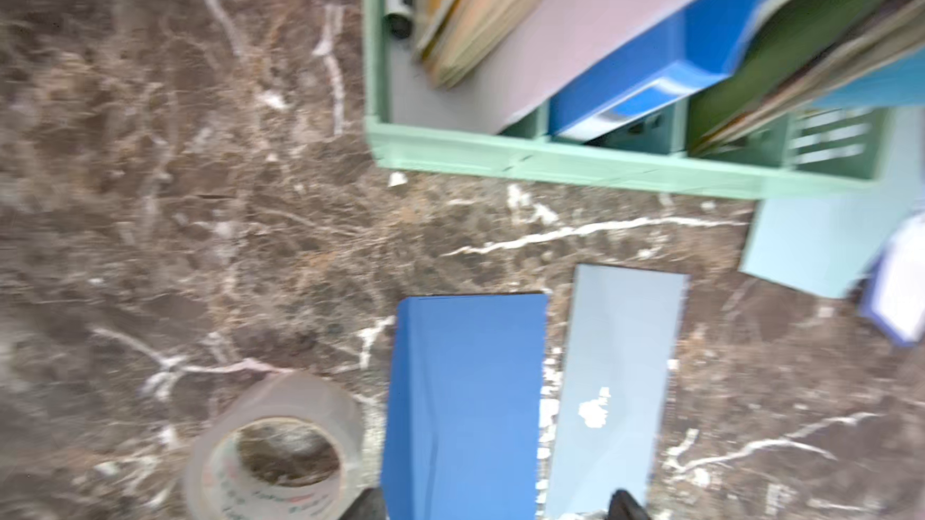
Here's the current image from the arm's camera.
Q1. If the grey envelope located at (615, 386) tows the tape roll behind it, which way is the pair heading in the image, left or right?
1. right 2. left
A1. 1

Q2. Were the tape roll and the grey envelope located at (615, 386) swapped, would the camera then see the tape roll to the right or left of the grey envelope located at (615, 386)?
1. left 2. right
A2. 2

